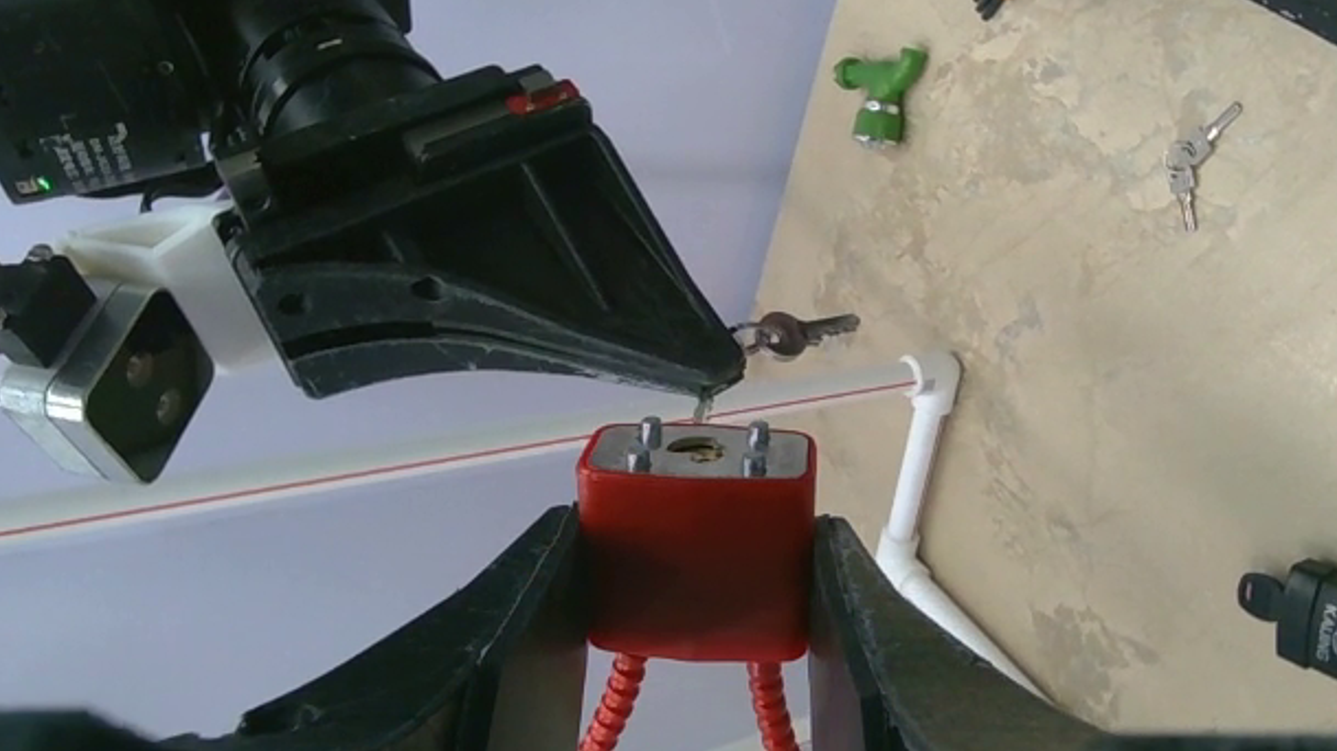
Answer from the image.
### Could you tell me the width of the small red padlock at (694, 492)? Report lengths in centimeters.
3.1 centimeters

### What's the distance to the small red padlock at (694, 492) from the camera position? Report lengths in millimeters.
127 millimeters

